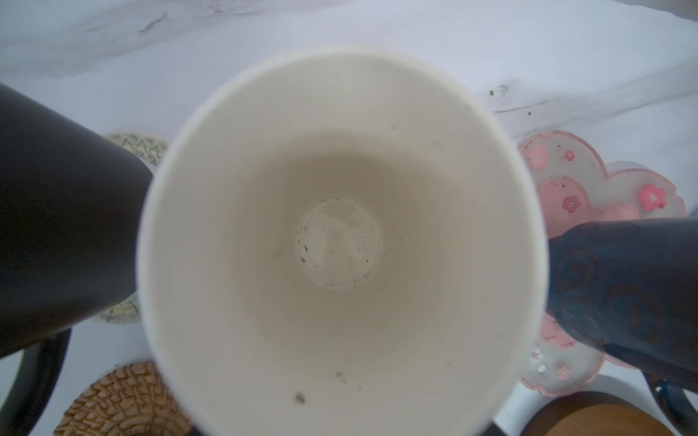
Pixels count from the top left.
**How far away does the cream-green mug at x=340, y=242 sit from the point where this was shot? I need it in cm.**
14.3 cm

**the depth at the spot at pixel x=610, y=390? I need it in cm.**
15.2 cm

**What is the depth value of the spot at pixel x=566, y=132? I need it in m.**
0.163 m

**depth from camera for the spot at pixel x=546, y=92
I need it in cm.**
16.8 cm

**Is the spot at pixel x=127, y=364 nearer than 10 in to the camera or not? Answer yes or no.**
yes

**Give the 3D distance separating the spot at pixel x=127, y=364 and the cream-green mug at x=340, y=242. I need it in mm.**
141 mm

